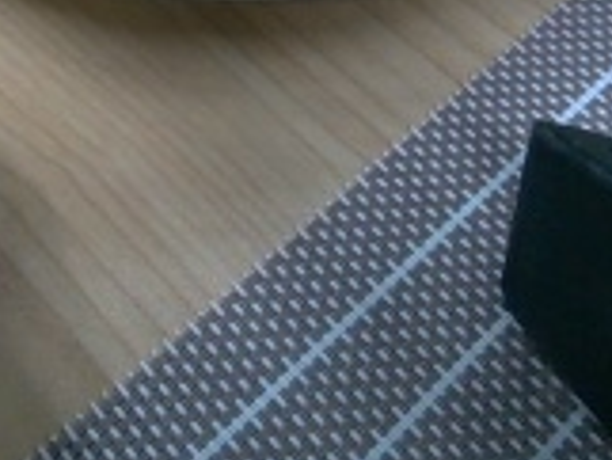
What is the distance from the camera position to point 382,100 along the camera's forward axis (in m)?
0.121

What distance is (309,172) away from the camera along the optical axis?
11.4 centimetres

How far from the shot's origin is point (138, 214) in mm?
108

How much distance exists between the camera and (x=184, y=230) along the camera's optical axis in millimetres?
108

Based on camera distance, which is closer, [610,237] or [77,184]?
[610,237]

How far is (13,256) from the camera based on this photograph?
0.337 feet

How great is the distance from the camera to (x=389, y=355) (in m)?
0.106

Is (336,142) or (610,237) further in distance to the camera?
(336,142)

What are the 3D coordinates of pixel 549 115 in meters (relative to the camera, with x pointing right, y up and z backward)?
(0.034, 0.017, -0.124)

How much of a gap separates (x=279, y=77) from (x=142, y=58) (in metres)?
0.020

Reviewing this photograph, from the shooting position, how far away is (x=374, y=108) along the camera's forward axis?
0.120 meters

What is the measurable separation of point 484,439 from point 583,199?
0.035 m

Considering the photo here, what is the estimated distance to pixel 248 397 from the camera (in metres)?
0.101

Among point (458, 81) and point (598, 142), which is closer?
point (598, 142)

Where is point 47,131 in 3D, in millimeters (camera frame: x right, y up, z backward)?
(-36, 14, -110)

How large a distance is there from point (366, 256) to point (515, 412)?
25mm

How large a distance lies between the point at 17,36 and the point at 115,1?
1.6cm

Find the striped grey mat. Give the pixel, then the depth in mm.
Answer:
[488, 408], 106 mm
